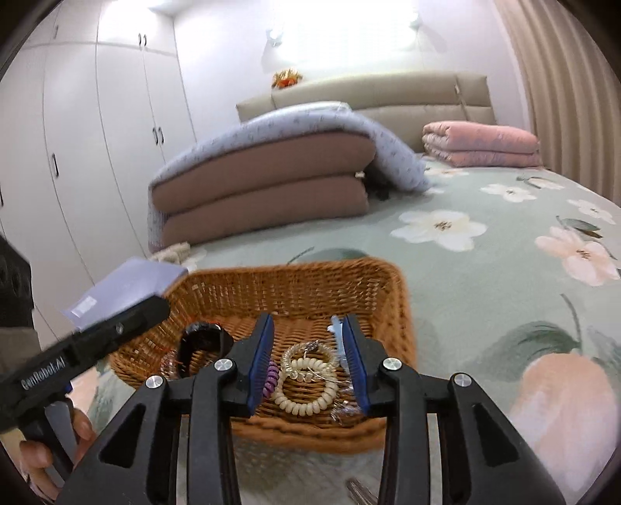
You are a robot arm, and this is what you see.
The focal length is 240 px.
Which of the surface at [311, 131] or the surface at [450, 302] is the shorter distance from the camera?
The surface at [450, 302].

Can you tell how much farther the camera is from the surface at [175, 224] than from the surface at [350, 421]?
476mm.

How much distance separates the camera from the surface at [279, 329]?
260mm.

Checking: how far is the surface at [350, 421] from the surface at [281, 117]?
592mm.

